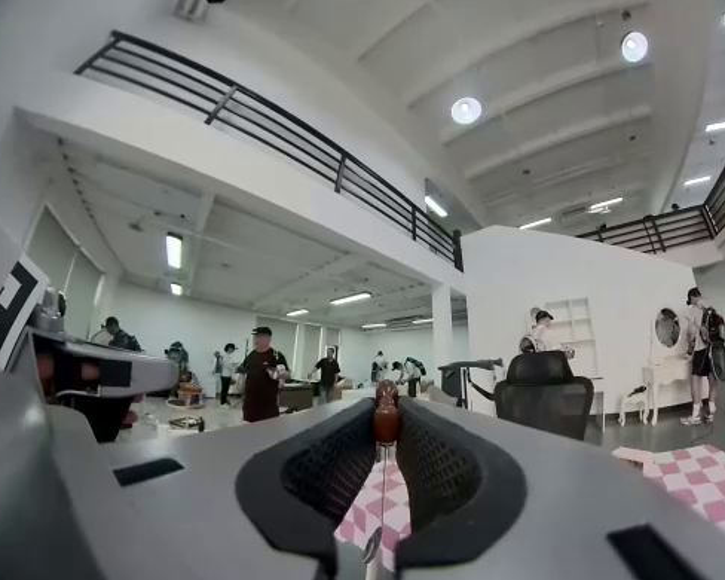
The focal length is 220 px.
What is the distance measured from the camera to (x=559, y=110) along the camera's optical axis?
323.8 cm

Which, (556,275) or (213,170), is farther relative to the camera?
(556,275)

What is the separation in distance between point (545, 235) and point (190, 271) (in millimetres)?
6877

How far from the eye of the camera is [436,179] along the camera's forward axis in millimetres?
4829

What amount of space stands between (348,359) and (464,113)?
25.449 ft

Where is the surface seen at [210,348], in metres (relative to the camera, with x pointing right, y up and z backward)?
(-4.516, -1.722, -5.986)

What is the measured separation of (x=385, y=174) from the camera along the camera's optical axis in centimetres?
375.3

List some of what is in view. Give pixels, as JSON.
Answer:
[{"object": "spoon", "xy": [382, 429]}]

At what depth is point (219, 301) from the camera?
246.30 inches

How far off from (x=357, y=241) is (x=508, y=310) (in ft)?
9.814

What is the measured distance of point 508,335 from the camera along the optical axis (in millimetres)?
3407

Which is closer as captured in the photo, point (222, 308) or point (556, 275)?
point (556, 275)

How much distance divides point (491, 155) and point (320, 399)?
796.8 centimetres

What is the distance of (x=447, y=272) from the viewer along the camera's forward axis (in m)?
3.920

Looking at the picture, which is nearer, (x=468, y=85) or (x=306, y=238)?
(x=306, y=238)

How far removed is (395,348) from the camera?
780.0 cm

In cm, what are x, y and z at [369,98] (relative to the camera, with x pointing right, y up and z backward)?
(4.4, 353.0, -341.4)

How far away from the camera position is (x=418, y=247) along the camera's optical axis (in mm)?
3371
